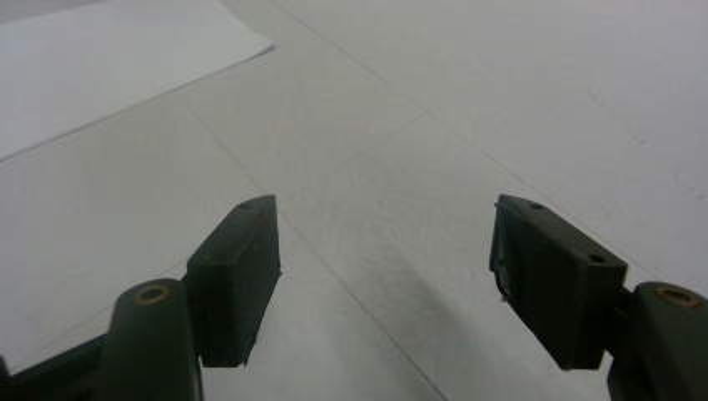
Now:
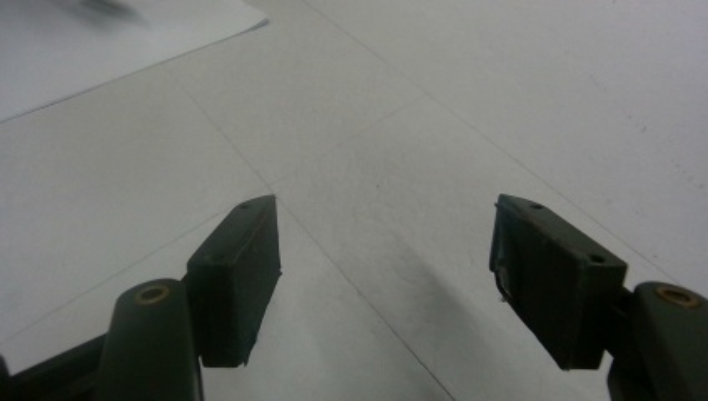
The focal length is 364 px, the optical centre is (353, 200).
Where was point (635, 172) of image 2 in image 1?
[634, 185]
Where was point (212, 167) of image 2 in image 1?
[222, 189]
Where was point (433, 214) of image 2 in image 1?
[434, 230]
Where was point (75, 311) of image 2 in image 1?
[95, 328]
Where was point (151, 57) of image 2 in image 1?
[164, 85]
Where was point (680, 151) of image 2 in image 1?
[679, 162]
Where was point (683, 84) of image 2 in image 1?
[682, 96]
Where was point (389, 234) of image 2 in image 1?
[392, 250]
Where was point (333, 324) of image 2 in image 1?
[337, 339]
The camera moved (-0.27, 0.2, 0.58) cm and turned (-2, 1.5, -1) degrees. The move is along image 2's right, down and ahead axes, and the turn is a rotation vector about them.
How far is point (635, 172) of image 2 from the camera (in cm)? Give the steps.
Same point in image 1: (634, 185)
Lens distortion: small
Corrected for the turn = (634, 185) rotated by (2, -1.5, 1) degrees = (620, 177)
Disparity in x = 620 - 635 = -15 px
Pixels from centre = 620 - 353 = 267 px
Depth = (focal length * move right - pixels from centre * move ahead) / disparity = (364 * (-0.27) - 267 * 0.58) / (-15) = (-98.28 - 154.86) / (-15) = -253.14 / (-15) = 16.9 cm
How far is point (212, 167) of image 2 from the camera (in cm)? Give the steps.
Same point in image 1: (222, 189)
Lens distortion: small
Corrected for the turn = (222, 189) rotated by (2, -1.5, 1) degrees = (211, 174)
Disparity in y = 174 - 167 = 7 px, too small to triangulate
Estimated depth ~ 14.3 cm
